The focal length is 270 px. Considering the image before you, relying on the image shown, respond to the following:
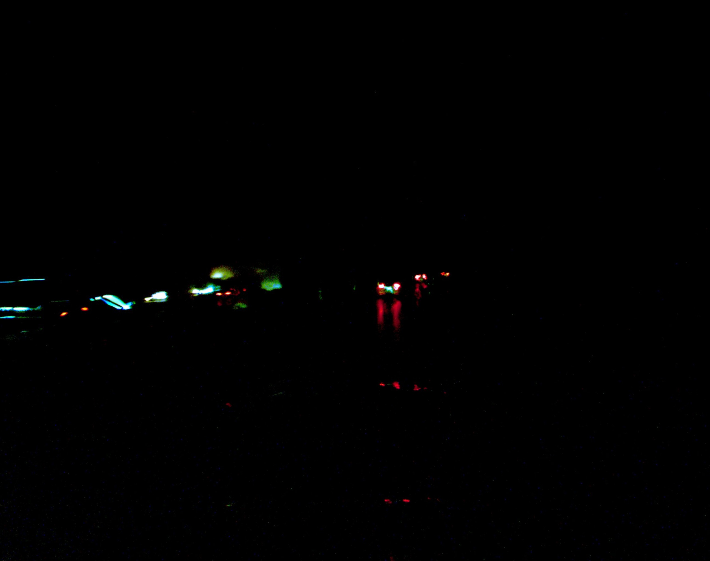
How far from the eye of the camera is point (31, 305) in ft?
83.7

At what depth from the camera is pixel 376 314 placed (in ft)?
37.5

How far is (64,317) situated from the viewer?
14.1 meters

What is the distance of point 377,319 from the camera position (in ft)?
31.9

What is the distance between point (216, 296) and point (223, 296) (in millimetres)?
834

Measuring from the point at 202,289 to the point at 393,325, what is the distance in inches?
283

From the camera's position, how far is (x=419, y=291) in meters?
44.0

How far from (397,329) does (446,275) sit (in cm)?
5489

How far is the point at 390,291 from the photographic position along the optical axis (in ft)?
63.8

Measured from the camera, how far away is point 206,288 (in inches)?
391

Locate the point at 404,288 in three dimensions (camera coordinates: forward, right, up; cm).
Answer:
(1948, 326, -69)

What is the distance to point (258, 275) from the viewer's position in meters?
10.5

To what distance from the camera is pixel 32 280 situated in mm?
26018

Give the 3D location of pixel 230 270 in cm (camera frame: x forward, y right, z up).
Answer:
(1021, -497, 32)

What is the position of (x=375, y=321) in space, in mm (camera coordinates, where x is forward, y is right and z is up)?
(9710, 553, -1525)
